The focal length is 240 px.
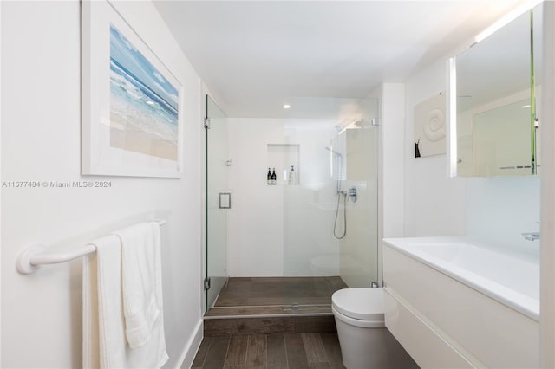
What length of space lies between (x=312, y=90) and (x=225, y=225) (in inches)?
73.7

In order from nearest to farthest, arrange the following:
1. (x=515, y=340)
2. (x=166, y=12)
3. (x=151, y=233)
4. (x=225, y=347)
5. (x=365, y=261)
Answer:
(x=515, y=340) → (x=151, y=233) → (x=166, y=12) → (x=225, y=347) → (x=365, y=261)

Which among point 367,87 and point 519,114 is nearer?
point 519,114

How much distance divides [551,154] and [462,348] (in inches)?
34.3

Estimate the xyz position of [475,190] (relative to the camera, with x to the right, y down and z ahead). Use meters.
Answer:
(1.21, 0.03, 1.46)

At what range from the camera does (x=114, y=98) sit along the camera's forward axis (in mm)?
875

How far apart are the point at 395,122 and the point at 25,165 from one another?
237cm

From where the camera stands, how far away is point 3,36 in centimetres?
54

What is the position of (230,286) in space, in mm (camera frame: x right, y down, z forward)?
(-550, 1186, 2797)

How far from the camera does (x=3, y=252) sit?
1.78 feet

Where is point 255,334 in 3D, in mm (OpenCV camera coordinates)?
(-198, 1346, 2148)

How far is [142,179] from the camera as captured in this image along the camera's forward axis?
1.14 meters

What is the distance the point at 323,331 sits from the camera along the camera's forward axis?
219 cm

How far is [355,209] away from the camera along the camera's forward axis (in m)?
2.50

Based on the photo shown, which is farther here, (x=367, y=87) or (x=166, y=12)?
(x=367, y=87)

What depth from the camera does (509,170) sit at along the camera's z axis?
1181mm

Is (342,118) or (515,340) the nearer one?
(515,340)

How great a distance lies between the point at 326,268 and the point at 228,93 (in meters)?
2.06

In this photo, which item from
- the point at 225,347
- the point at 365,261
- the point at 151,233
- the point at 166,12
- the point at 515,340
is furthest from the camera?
the point at 365,261

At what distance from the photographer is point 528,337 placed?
25.9 inches

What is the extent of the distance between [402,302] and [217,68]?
200 centimetres

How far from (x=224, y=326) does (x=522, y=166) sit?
234 cm

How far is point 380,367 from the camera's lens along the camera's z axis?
1599mm
